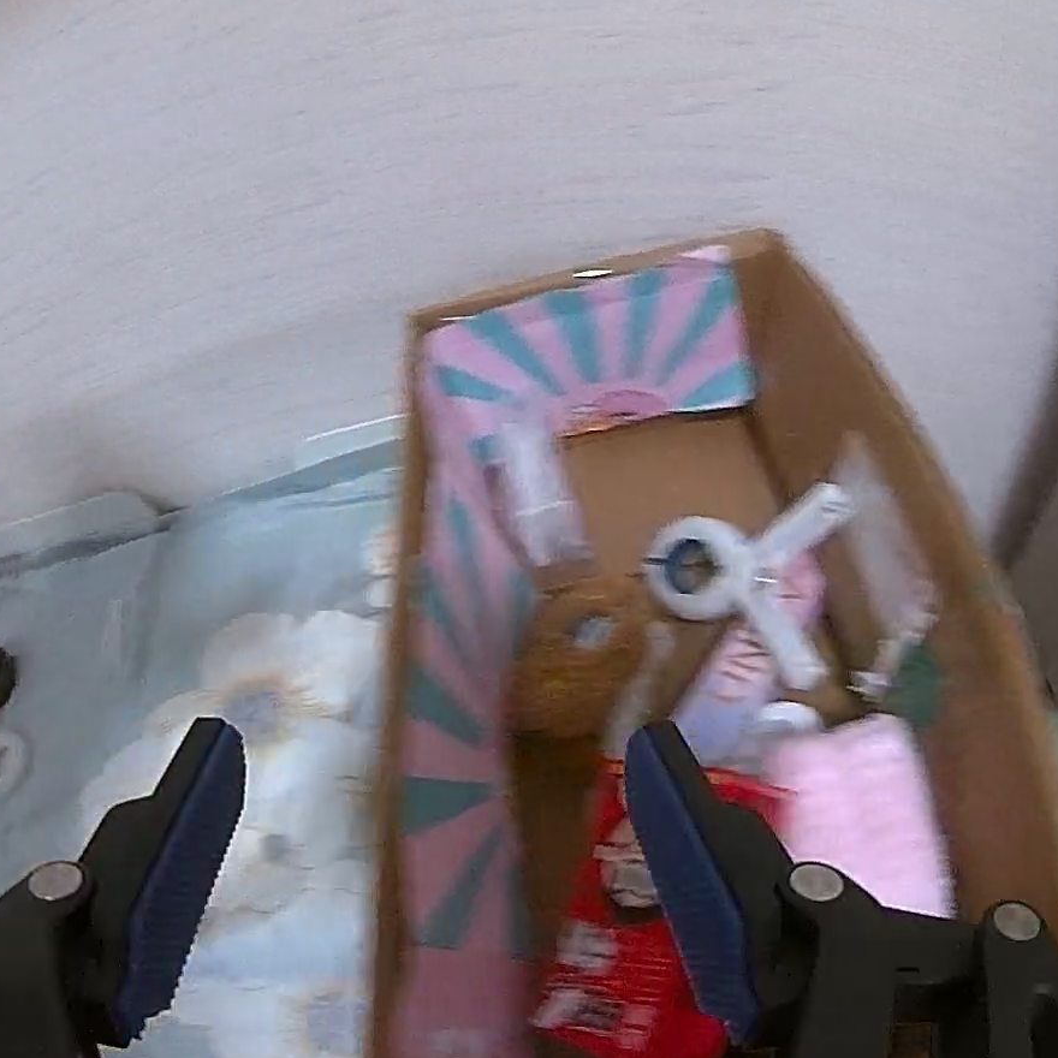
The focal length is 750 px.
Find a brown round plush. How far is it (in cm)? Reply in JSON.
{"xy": [587, 640], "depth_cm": 25.5}
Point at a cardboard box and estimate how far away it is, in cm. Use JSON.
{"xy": [733, 467], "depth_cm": 31.8}
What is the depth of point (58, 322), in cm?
30.5
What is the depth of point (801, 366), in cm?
25.6
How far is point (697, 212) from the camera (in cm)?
25.8
